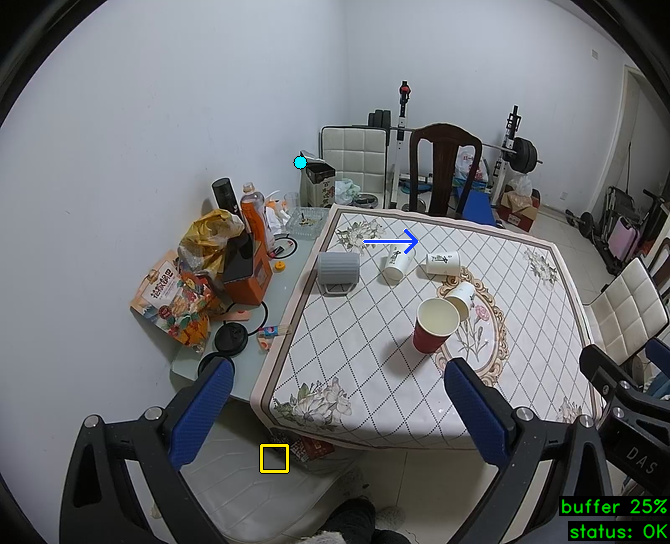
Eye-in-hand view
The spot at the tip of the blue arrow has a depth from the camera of 78 centimeters.
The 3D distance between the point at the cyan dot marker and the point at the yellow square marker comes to 129 centimeters.
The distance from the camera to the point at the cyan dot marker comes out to 123 centimeters.
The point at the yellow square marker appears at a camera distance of 57 centimeters.
